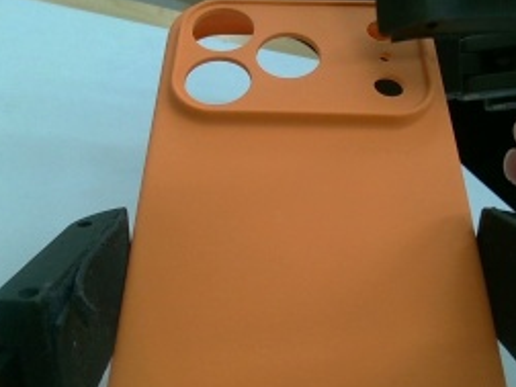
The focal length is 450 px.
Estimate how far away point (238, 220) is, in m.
0.090
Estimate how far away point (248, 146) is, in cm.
9.7
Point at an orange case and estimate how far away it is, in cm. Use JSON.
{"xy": [308, 359], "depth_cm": 8.0}
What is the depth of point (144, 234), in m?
0.089
